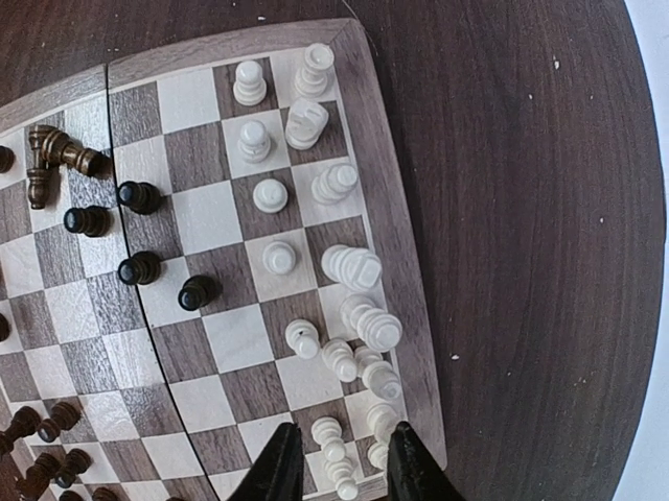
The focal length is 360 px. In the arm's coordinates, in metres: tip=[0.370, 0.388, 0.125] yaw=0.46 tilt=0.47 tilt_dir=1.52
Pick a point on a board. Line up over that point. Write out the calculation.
Board: pixel (182, 391)
Spot straight below the gripper: (305, 356)
Error right in the picture ≈ -0.065 m
Error up in the picture ≈ -0.018 m
Picture right, in the arm's axes = (cos(yaw), sin(yaw)) = (cos(0.46), sin(0.46)) = (0.896, 0.444)
Picture up, in the arm's axes = (-sin(yaw), cos(yaw)) = (-0.444, 0.896)
Move = error right × picture right + error up × picture up = -0.065 × (0.896, 0.444) + (-0.018) × (-0.444, 0.896) = (-0.050, -0.045) m
New position = tip + move = (0.370, 0.388) + (-0.050, -0.045) = (0.320, 0.343) m
Length of the move = √((-0.050)² + (-0.045)²) = 0.067 m
Lined up to begin with (within 0.02 m)? 0.067 ≥ 0.02, so no
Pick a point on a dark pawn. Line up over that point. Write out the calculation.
Dark pawn: pixel (140, 197)
Spot straight below the gripper: (305, 356)
Error right in the picture ≈ -0.072 m
Error up in the picture ≈ 0.077 m
Picture right, in the arm's axes = (cos(yaw), sin(yaw)) = (cos(0.46), sin(0.46)) = (0.896, 0.444)
Picture up, in the arm's axes = (-sin(yaw), cos(yaw)) = (-0.444, 0.896)
Move = error right × picture right + error up × picture up = -0.072 × (0.896, 0.444) + 0.077 × (-0.444, 0.896) = (-0.099, 0.037) m
New position = tip + move = (0.370, 0.388) + (-0.099, 0.037) = (0.271, 0.425) m
Length of the move = √((-0.099)² + 0.037²) = 0.106 m
Lined up to begin with (within 0.02 m)? 0.106 ≥ 0.02, so no
